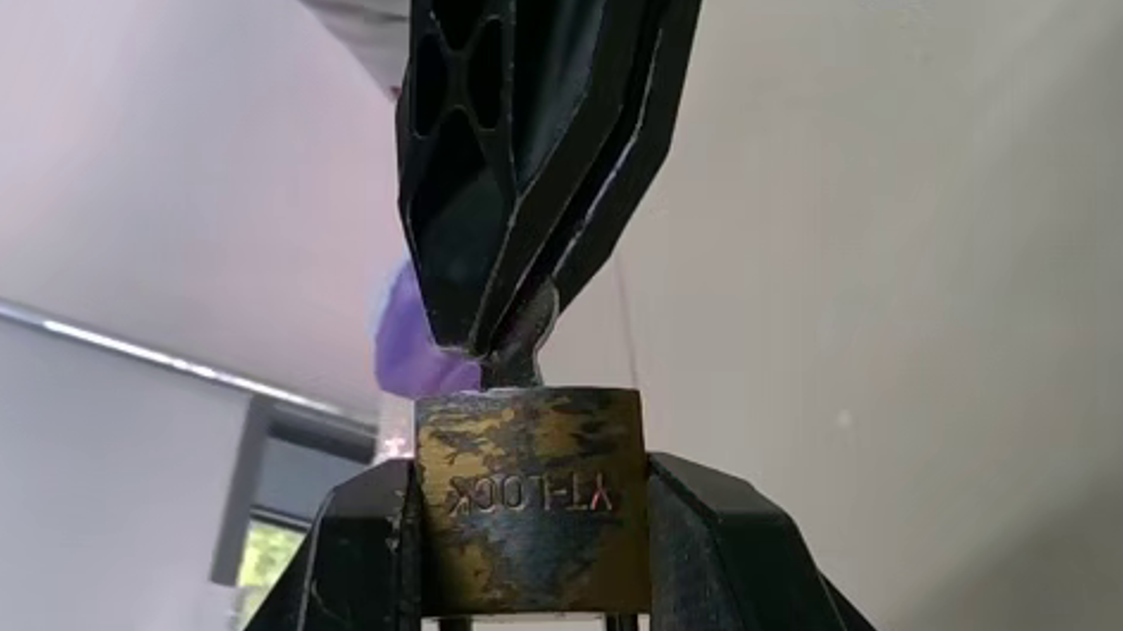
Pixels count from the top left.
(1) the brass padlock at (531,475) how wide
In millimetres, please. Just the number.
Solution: 22
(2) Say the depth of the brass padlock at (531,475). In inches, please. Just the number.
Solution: 3.8
